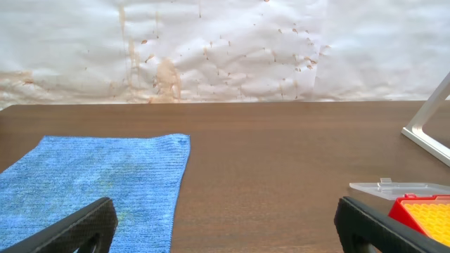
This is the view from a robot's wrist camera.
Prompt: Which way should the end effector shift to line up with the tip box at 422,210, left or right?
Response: right

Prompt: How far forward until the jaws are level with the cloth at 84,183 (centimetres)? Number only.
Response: 18.5

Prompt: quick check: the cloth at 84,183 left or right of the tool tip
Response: left

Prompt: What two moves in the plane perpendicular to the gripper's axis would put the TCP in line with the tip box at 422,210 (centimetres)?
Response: right: 20.3, then down: 10.8

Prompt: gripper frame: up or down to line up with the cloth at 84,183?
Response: down

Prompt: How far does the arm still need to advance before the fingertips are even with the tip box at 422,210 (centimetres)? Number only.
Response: 11.5

